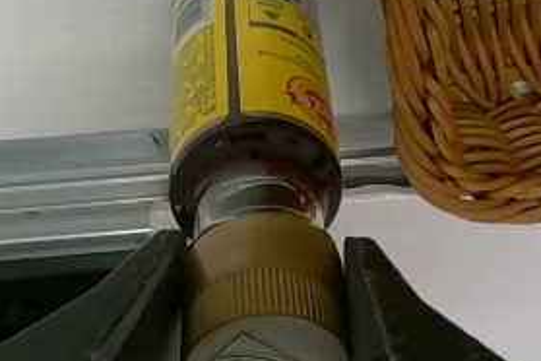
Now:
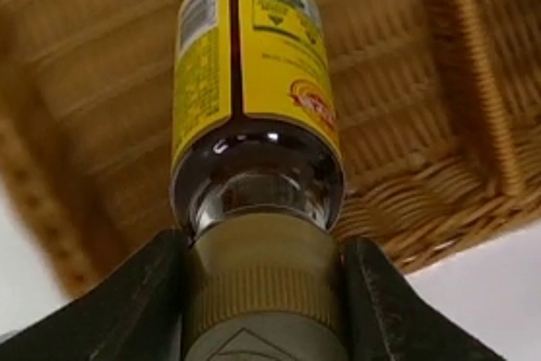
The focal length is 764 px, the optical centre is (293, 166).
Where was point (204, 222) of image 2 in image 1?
moved
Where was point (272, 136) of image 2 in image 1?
moved
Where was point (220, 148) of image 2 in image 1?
moved
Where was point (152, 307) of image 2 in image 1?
on the gripper
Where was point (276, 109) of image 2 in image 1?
moved
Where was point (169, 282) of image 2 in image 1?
on the gripper
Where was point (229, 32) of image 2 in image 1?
moved
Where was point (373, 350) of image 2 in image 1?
on the gripper
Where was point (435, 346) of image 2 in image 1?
on the gripper
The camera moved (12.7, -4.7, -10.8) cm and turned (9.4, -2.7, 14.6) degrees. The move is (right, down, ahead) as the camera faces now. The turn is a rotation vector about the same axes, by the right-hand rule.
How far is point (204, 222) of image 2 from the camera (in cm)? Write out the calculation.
Match in image 1: it moved, so can't triangulate
Depth by eye ≈ 14.5 cm
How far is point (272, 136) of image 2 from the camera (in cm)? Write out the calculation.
Match in image 1: it moved, so can't triangulate
Depth by eye ≈ 15.3 cm
